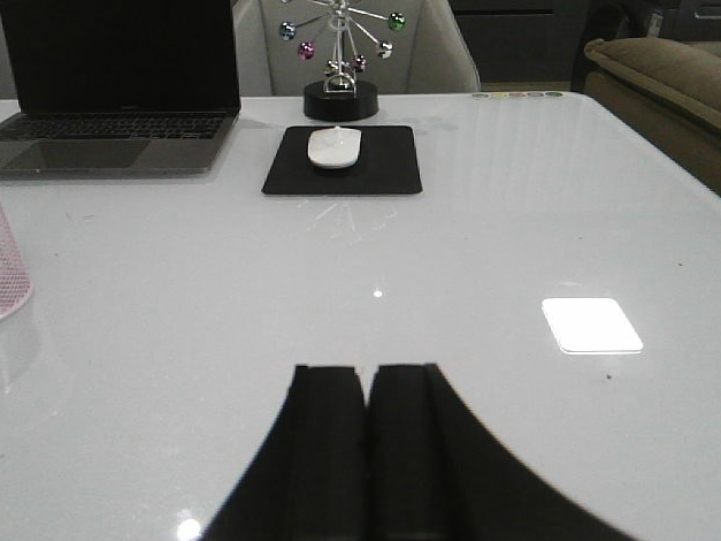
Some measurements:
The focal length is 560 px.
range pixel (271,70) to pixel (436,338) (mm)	781
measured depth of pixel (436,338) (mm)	379
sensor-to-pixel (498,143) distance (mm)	689
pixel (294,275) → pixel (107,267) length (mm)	153
